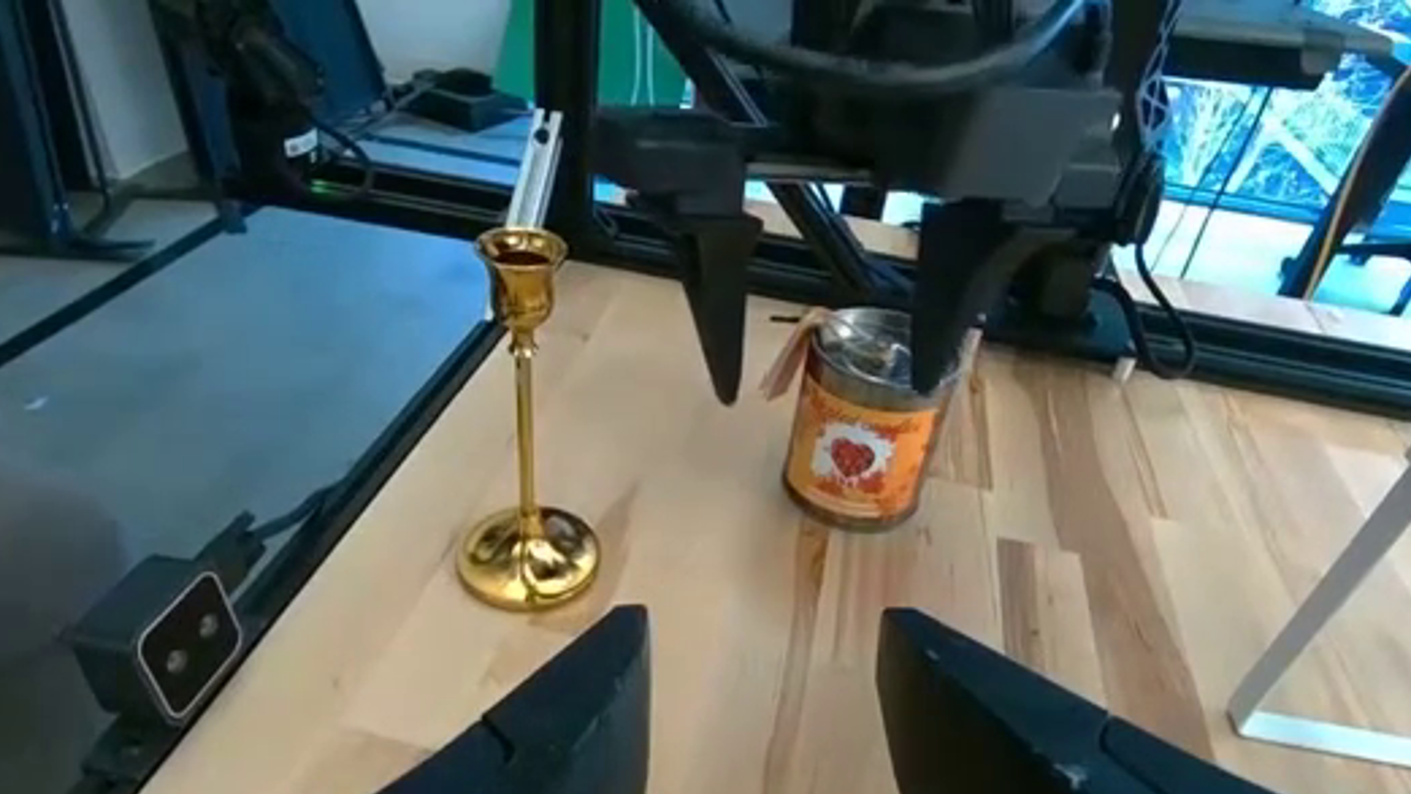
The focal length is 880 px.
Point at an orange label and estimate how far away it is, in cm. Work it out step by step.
Pixel: (857, 448)
Opposite edges: (793, 436), (921, 472)
Apparent size = √((921 − 793)² + (472 − 436)²) = 133 px
True size ≈ 6.6 cm
Distance = focal length × true size ÷ apparent size = 880 × 6.6 ÷ 133 = 43.7 cm
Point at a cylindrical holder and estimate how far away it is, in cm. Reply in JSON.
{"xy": [532, 551], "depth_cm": 40.7}
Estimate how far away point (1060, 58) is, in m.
0.239
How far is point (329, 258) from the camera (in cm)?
236.8
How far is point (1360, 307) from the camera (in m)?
2.642
